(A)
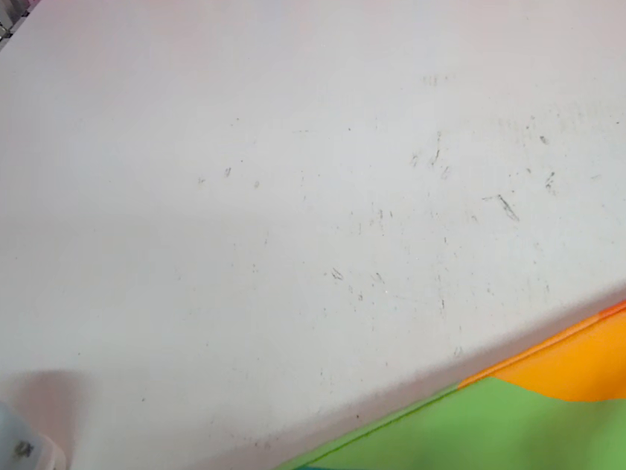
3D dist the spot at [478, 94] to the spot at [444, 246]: 11.3 centimetres
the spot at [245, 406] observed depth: 18.0 centimetres
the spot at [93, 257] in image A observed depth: 23.5 centimetres
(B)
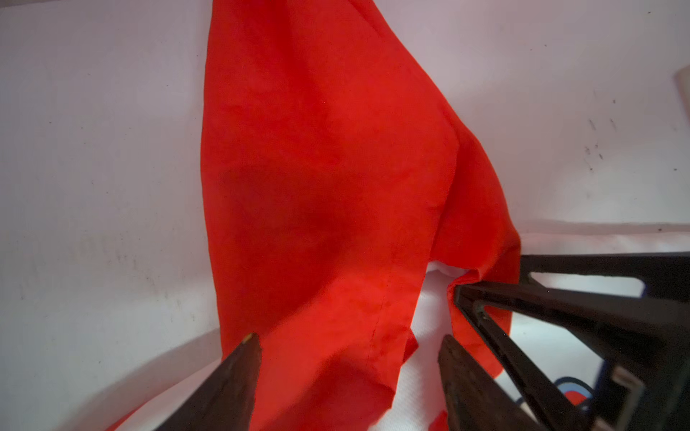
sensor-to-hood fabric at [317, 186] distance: 15.3 centimetres
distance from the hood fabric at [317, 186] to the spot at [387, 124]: 6.2 centimetres
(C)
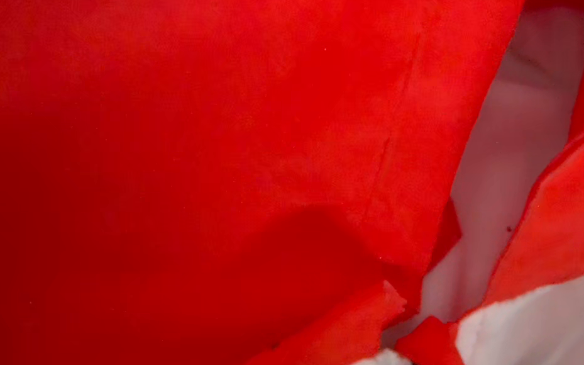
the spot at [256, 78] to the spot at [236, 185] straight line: 2.0 centimetres
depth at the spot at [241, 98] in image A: 30.5 centimetres
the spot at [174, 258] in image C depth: 8.9 centimetres
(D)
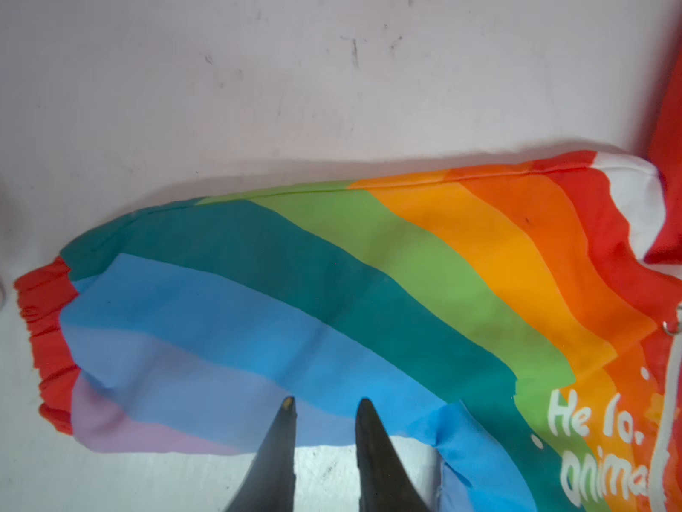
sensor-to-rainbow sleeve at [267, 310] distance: 13.8 centimetres
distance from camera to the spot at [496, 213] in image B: 15.6 centimetres
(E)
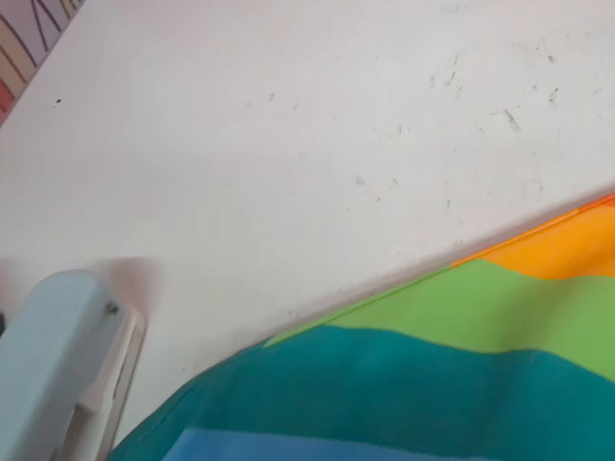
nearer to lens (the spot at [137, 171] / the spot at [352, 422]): The spot at [352, 422]
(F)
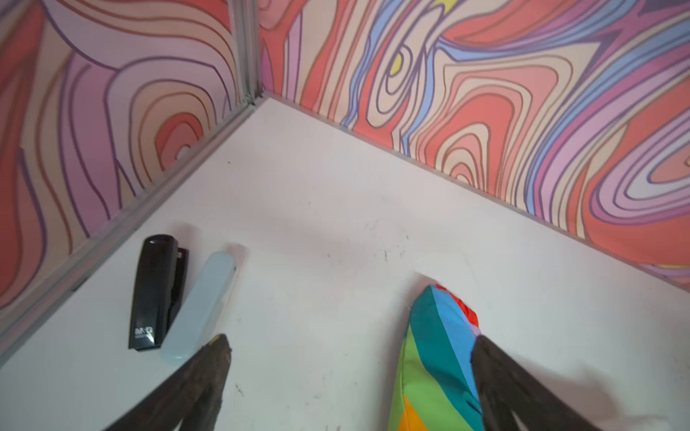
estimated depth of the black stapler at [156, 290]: 23.0 centimetres
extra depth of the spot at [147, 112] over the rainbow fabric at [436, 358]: 7.3 centimetres
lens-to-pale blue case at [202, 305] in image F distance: 23.2 centimetres
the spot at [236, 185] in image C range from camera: 9.0 centimetres
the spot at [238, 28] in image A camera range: 35.9 centimetres
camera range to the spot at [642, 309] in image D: 21.9 centimetres
